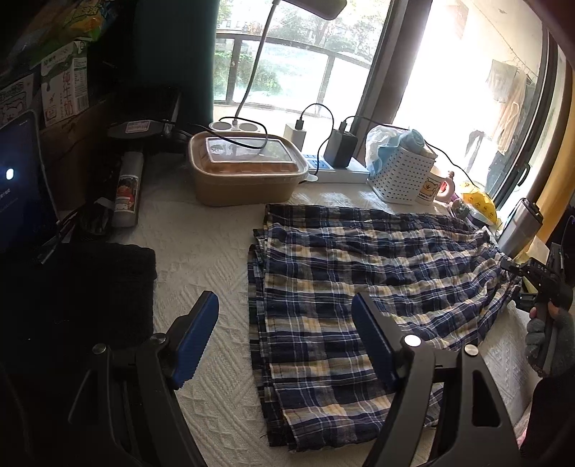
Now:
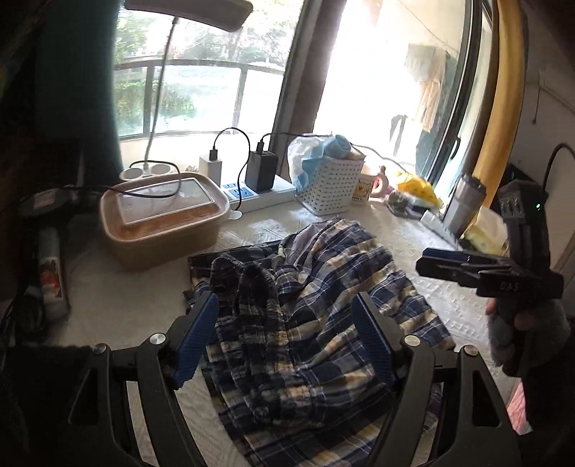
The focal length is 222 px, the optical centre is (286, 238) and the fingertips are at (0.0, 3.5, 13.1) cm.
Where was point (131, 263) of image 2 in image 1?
[206, 199]
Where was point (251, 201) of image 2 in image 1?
[327, 173]
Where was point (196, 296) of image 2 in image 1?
[267, 233]
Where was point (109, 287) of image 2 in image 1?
[180, 214]
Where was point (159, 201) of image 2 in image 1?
[245, 151]
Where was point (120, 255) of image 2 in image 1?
[199, 189]
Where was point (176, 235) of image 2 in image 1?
[256, 182]
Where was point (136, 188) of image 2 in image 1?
[225, 136]
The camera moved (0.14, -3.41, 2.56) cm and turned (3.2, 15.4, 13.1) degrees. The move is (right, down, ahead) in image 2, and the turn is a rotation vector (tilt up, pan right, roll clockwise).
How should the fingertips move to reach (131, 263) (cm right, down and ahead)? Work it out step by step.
Match in image 1: (206, 199)
Lens distortion: too large to triangulate
Depth ≈ 20.2 cm
Right of the camera ≈ -17.3 cm
Down from the camera ≈ 2.8 cm
From the fingertips = (right, down, depth) - fingertips = (-17.3, 2.8, 20.2) - (0.0, 3.5, 13.1) = (-17.3, -0.7, 7.1) cm
Is that point where the fingertips would close? no
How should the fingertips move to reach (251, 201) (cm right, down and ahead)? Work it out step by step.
Match in image 1: (327, 173)
Lens distortion: too large to triangulate
Depth ≈ 36.6 cm
Right of the camera = (x - centre x) × depth / focal length = (251 - 286) × 36.6 / 222 = -5.8 cm
Down from the camera = (y - centre y) × depth / focal length = (201 - 238) × 36.6 / 222 = -6.1 cm
From the fingertips = (right, down, depth) - fingertips = (-5.8, -6.1, 36.6) - (0.0, 3.5, 13.1) = (-5.8, -9.6, 23.5) cm
Is that point where the fingertips would close? no
